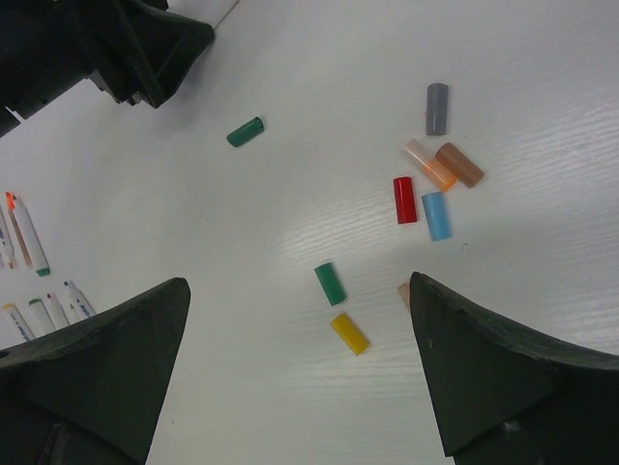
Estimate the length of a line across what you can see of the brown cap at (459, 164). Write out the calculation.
Real size: about 3.0 cm
Endpoints: (441, 148), (478, 182)
Size in pixels = sqrt((478 - 441)^2 + (182 - 148)^2) = 50 px
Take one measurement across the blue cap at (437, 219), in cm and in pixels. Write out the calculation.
Real size: about 2.9 cm
Endpoints: (431, 193), (443, 238)
Size in pixels = sqrt((443 - 431)^2 + (238 - 193)^2) = 47 px
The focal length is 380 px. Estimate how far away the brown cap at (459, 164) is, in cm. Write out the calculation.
Depth = focal length * real size / size in pixels = 380 * 3.0 / 50 = 22.8 cm
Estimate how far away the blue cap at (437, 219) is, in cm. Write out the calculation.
Depth = focal length * real size / size in pixels = 380 * 2.9 / 47 = 23.4 cm
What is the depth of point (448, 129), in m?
0.24
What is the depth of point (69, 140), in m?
0.42
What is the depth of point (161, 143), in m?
0.36
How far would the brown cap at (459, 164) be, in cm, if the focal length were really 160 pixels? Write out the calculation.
Depth = focal length * real size / size in pixels = 160 * 3.0 / 50 = 9.6 cm
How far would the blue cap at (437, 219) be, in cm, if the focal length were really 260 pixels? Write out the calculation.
Depth = focal length * real size / size in pixels = 260 * 2.9 / 47 = 16.0 cm
